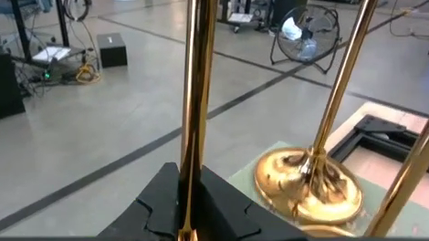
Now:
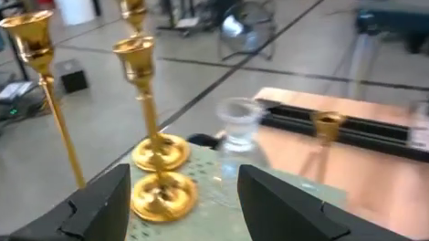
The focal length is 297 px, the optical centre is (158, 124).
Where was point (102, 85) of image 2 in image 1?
[141, 65]
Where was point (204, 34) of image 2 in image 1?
[257, 33]
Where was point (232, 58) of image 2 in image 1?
[283, 64]
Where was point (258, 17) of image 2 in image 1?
[323, 25]
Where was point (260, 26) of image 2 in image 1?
[322, 35]
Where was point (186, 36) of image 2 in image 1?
[237, 32]
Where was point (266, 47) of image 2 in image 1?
[324, 59]
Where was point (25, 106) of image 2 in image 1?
[59, 72]
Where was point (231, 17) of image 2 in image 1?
[291, 20]
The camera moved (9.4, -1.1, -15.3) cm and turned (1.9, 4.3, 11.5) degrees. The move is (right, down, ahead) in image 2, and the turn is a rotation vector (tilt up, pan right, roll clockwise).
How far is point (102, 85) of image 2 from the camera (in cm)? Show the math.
Match in image 1: (141, 65)
Lens distortion: small
Without the rotation = (141, 65) rotated by (-1.9, -4.3, -11.5) degrees = (108, 81)
Parallax in x = 108 - 102 = 6 px, too small to triangulate
Depth by eye: about 322.6 cm
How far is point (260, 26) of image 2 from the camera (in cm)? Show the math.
Match in image 1: (322, 35)
Lens distortion: small
Without the rotation = (322, 35) rotated by (-1.9, -4.3, -11.5) degrees = (274, 21)
Parallax in x = 274 - 260 = 14 px
Pixels from centre = 274 - 158 = 116 px
Depth = (focal length * move right - pixels from centre * move ahead) / parallax = (297 * 9.4 - 116 * (-15.3)) / 14 = (2791.8 - (-1774.8)) / 14 = 4566.6 / 14 = 326.2 cm
